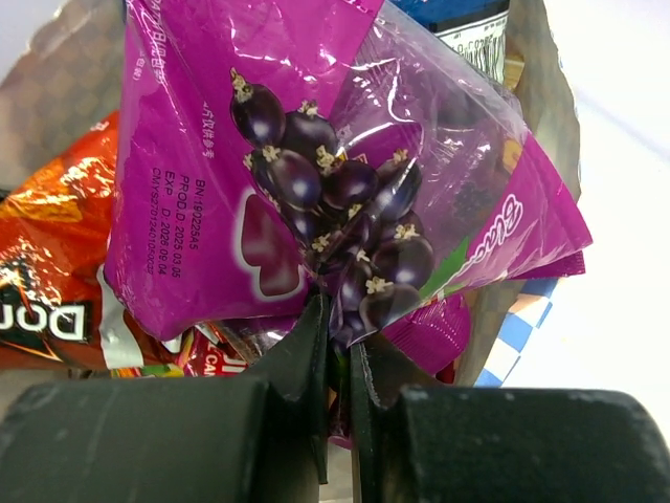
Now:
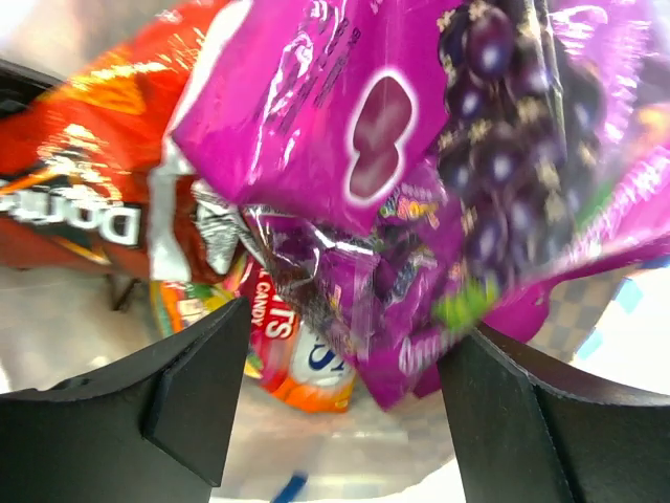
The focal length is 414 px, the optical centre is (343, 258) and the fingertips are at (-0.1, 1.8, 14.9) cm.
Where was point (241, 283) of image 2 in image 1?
[191, 358]
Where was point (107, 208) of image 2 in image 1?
[53, 309]
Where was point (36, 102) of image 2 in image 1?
out of view
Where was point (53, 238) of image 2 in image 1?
[7, 343]
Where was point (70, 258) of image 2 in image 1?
[27, 359]
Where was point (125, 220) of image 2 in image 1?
[72, 318]
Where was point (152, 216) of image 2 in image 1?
[102, 309]
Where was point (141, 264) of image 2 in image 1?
[96, 355]
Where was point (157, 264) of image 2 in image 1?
[110, 353]
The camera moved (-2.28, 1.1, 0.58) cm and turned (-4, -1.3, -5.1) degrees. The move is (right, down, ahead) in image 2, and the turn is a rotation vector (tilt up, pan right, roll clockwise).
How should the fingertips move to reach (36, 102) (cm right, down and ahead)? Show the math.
Same point in image 1: out of view, so can't triangulate
Depth by eye ≈ 14.6 cm
Right of the camera ≈ -11.0 cm
Down from the camera ≈ -5.6 cm
From the fingertips = (right, down, depth) − fingertips = (-11.0, -5.6, 14.6) − (-0.1, 1.8, 14.9) = (-10.9, -7.4, -0.3) cm
Between the fingers? no
